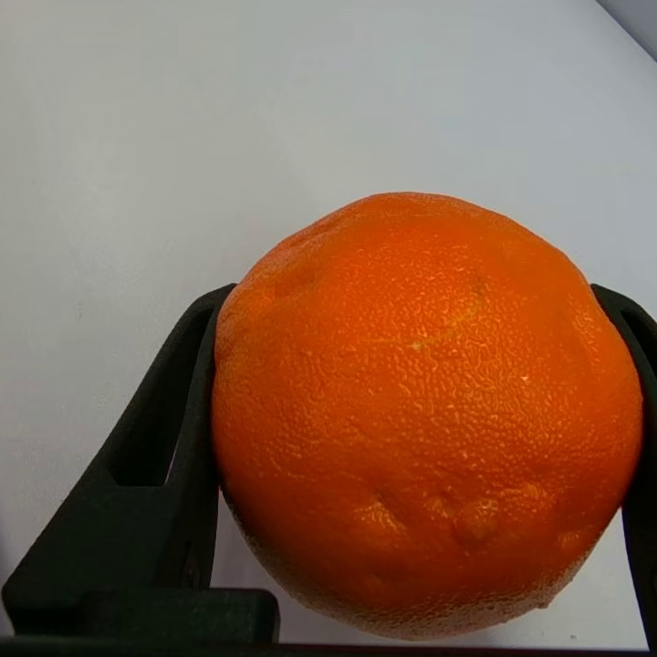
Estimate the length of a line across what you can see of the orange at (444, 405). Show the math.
Physical size ≈ 6.5 cm
Edge pixels: (233, 511), (610, 323)
Size in pixels = √((610 − 233)² + (511 − 323)²) = 421 px
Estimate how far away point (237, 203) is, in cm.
19.1
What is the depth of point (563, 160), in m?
0.244
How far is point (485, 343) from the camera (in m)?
0.077
